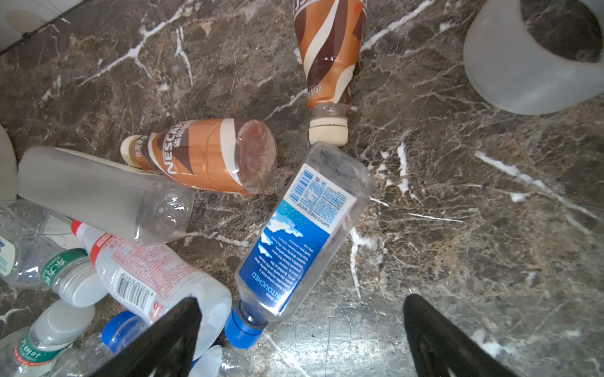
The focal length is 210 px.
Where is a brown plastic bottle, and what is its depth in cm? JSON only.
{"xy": [217, 155], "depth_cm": 14.8}
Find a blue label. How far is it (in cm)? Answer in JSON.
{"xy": [315, 203], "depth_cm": 14.1}
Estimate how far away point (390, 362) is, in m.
0.174
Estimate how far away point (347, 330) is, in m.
0.184
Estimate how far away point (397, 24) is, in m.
0.185
